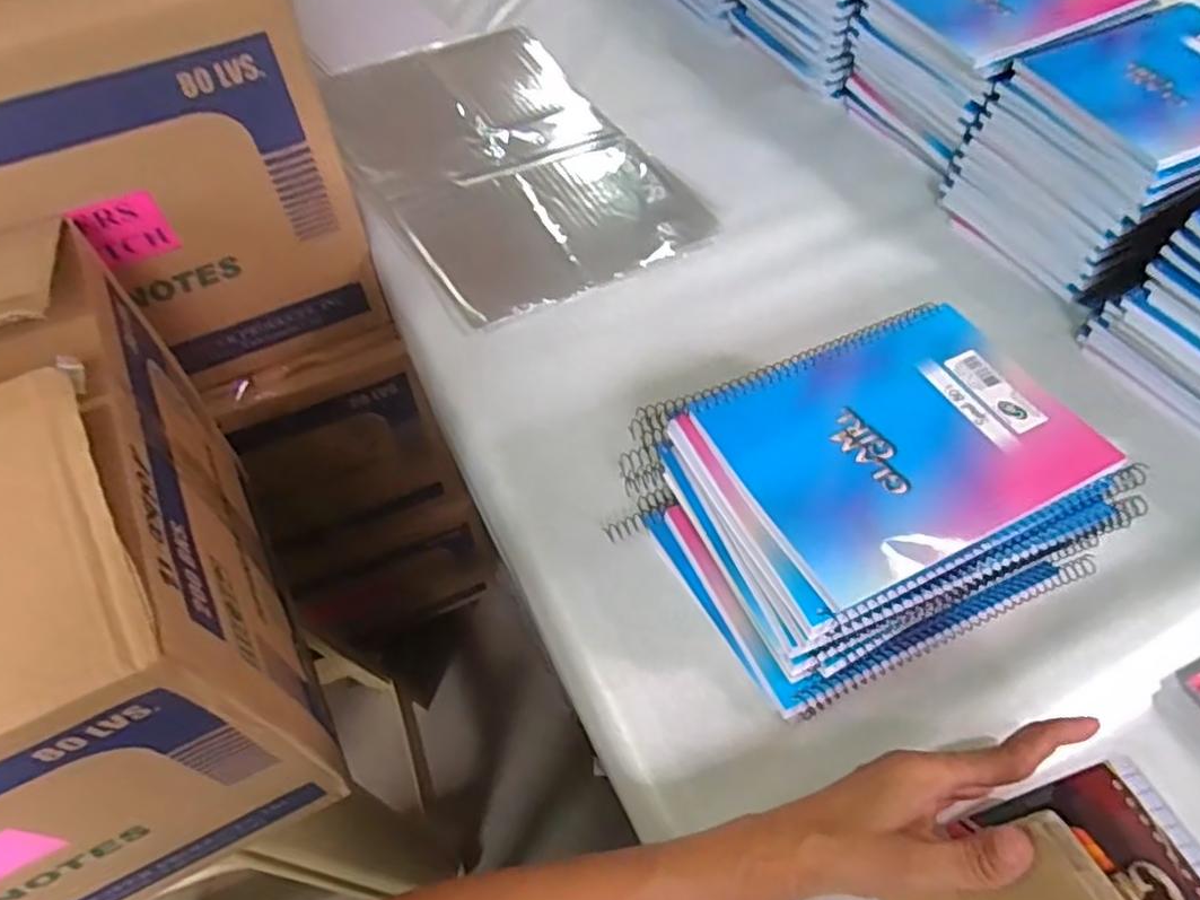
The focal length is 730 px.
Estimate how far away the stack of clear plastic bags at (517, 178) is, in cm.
67.6
